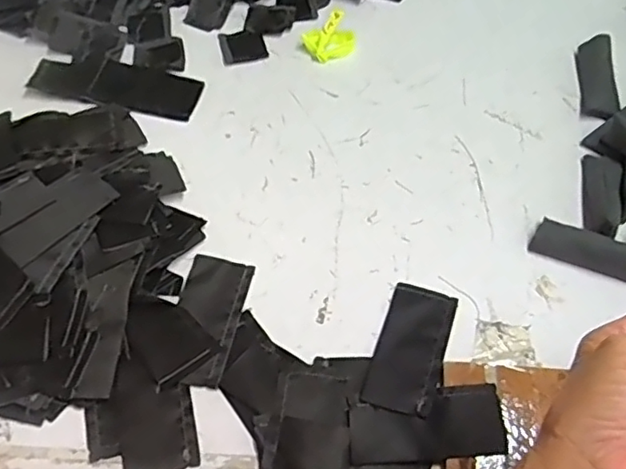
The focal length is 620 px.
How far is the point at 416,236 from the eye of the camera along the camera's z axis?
569mm

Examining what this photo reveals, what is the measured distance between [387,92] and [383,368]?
1.080 ft

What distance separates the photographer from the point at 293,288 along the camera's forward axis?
1.786 ft

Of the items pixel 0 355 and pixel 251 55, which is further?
pixel 251 55

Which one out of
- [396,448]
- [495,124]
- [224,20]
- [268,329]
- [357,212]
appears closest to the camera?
[396,448]

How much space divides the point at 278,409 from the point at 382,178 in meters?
0.254

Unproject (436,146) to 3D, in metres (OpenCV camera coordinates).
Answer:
(0.128, -0.090, 0.635)

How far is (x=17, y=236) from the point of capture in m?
0.528

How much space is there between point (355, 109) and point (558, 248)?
10.27 inches

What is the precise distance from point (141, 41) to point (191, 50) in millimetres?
56

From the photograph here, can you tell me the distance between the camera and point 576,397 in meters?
0.266

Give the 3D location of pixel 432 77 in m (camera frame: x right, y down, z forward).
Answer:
(0.135, -0.176, 0.699)

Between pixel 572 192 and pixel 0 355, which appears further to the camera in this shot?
pixel 572 192

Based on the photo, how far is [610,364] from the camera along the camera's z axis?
0.849 ft

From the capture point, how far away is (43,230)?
533 mm

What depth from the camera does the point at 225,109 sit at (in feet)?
2.192

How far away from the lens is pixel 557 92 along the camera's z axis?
0.674 m

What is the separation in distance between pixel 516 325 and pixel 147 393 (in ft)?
1.012

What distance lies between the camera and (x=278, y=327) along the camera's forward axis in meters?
0.523

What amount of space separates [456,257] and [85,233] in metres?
0.322

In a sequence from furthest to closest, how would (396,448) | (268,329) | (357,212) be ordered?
(357,212)
(268,329)
(396,448)

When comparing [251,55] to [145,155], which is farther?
[251,55]

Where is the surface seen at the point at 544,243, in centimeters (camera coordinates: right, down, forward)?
(21.1, 0.8, 55.0)
